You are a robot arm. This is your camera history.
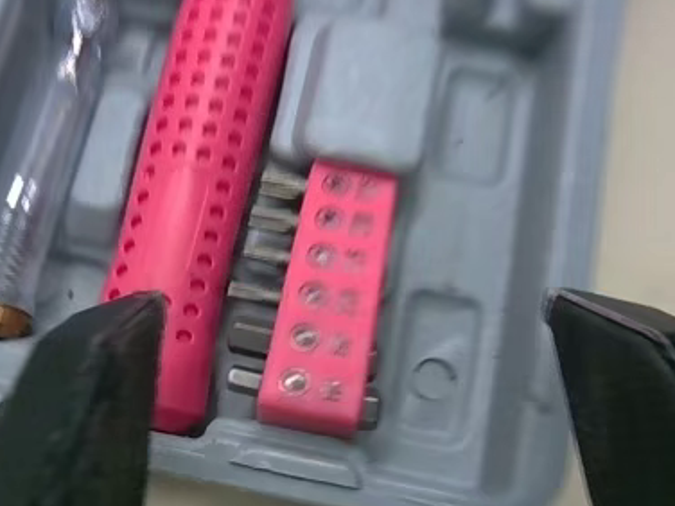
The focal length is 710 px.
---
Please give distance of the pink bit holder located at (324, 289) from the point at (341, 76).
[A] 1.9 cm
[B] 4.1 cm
B
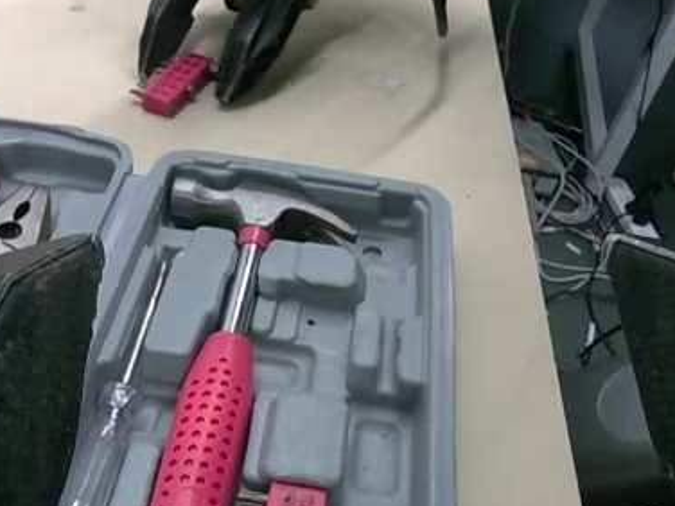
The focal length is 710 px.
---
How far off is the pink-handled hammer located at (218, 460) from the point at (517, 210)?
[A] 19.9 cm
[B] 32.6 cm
A
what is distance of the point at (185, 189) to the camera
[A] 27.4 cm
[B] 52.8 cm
A
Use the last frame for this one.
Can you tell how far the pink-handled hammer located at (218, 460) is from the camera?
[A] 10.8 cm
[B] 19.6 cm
B
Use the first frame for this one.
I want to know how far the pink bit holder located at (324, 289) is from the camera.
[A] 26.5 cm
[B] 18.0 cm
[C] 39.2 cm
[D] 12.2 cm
D
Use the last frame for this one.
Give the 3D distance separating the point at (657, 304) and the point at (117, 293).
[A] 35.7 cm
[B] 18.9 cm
B
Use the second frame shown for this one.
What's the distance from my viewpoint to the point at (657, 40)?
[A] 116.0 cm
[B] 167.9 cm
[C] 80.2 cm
A
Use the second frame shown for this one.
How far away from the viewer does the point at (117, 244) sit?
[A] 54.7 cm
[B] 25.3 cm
B
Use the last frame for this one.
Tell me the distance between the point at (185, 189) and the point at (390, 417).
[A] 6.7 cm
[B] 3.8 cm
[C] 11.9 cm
C
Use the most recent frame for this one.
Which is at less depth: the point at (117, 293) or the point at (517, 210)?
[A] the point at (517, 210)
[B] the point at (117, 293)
B
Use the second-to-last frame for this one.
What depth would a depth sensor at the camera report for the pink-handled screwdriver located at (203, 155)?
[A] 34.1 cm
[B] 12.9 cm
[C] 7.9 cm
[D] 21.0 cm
B
